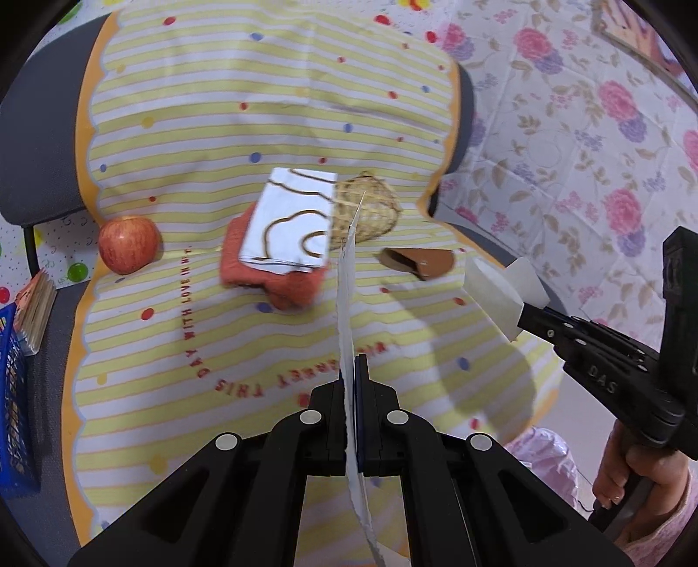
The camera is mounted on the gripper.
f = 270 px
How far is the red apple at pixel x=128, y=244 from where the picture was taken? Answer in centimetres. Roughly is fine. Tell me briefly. The estimated depth of the red apple at pixel x=128, y=244 from the camera is 21 centimetres.
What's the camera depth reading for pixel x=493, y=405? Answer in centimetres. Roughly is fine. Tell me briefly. The estimated depth of pixel x=493, y=405 from the camera is 20 centimetres.
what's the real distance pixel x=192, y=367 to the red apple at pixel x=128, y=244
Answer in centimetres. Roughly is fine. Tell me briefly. distance from pixel x=192, y=367 to the red apple at pixel x=128, y=244 is roughly 17 centimetres
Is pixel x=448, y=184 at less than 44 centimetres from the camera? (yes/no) No
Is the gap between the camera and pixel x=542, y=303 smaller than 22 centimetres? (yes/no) Yes
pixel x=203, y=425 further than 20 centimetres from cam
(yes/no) No
